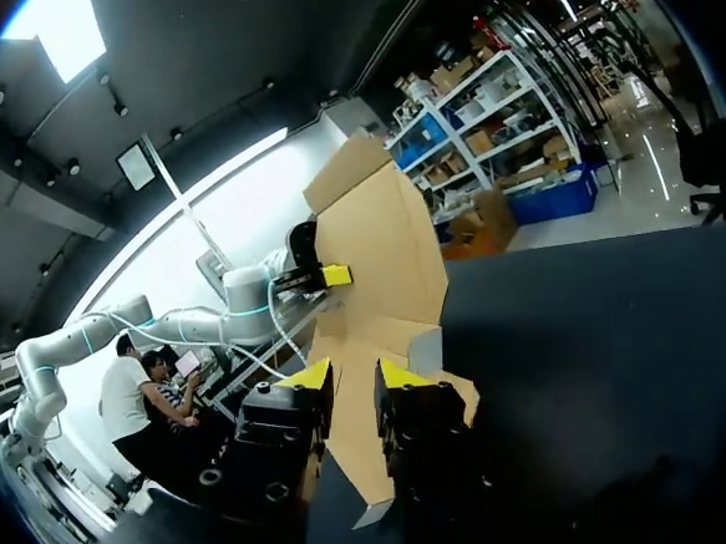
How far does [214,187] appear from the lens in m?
2.988

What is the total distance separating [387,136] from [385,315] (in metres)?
3.606

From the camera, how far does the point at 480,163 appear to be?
2513mm

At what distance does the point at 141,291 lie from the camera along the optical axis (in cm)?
257.0

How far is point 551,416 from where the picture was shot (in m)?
0.164

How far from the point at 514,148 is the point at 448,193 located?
115.8 cm

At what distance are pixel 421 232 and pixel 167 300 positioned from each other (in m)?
3.636

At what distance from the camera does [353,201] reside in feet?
0.869

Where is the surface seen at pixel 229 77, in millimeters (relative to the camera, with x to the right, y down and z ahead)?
(-1628, -2397, 2259)

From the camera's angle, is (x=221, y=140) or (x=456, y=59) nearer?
(x=456, y=59)

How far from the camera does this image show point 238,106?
115.32 inches

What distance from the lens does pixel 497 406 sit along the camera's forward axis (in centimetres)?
22.0

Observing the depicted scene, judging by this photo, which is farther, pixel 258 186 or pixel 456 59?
pixel 258 186

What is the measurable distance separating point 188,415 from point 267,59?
12.777 ft

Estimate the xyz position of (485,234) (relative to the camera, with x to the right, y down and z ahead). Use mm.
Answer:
(984, -298, 1941)

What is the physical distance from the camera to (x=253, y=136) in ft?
10.069

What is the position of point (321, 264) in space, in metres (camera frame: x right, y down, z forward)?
(-0.062, -0.011, 0.393)

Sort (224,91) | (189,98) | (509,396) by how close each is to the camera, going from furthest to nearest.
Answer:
(224,91), (189,98), (509,396)

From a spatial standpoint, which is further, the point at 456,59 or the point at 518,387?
the point at 456,59

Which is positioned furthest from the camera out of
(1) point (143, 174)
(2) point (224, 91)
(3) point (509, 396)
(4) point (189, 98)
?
(2) point (224, 91)

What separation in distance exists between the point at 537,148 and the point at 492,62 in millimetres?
1057

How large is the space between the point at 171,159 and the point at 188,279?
1.676 metres

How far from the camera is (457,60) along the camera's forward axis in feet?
5.555
